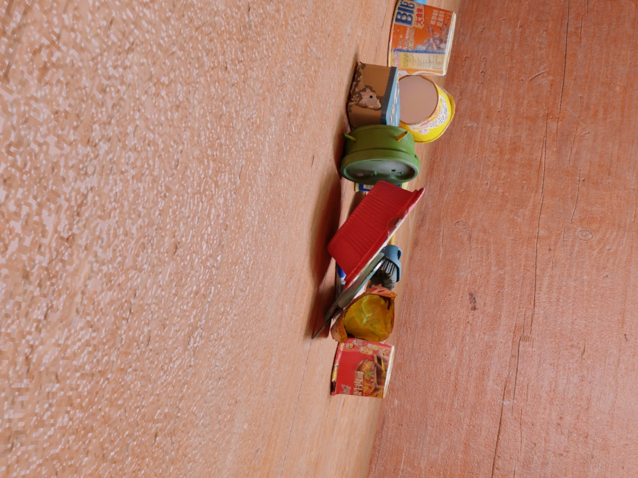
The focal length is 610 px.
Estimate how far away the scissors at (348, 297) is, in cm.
96.0
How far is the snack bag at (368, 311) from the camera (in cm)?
98.8
